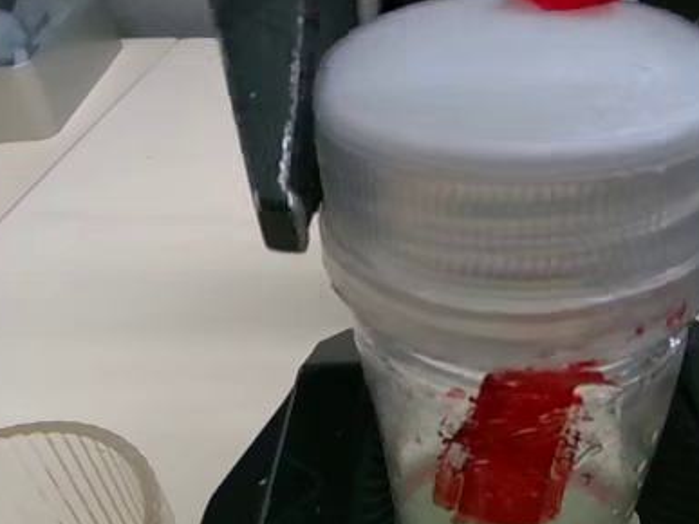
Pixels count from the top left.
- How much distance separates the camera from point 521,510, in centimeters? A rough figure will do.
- 6 centimeters
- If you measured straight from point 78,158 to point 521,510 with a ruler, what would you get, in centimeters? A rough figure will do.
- 49 centimeters
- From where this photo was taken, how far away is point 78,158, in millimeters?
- 500 millimeters
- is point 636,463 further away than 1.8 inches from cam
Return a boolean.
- true
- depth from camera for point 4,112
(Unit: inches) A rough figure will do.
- 20 inches
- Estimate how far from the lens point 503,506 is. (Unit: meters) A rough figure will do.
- 0.06 meters
